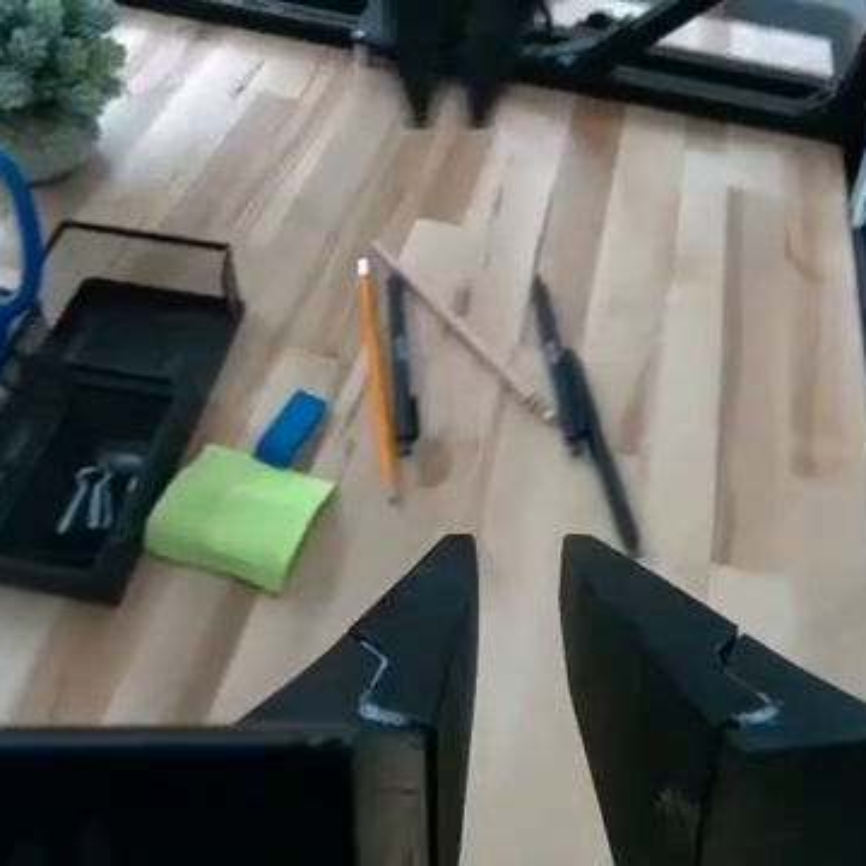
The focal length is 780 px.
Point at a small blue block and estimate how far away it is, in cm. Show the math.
Position in the image: (289, 434)
Opposite edges: (267, 463), (316, 397)
Apparent size = sqrt((316 - 267)**2 + (463 - 397)**2) = 82 px
True size ~ 4.8 cm
Depth = focal length * true size / apparent size = 780 * 4.8 / 82 = 45.7 cm
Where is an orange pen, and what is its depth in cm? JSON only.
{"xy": [378, 395], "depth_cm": 45.9}
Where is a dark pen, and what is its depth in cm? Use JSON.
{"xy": [571, 424], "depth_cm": 45.3}
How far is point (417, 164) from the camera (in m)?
0.60
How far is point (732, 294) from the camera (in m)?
0.53
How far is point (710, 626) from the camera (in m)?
0.08
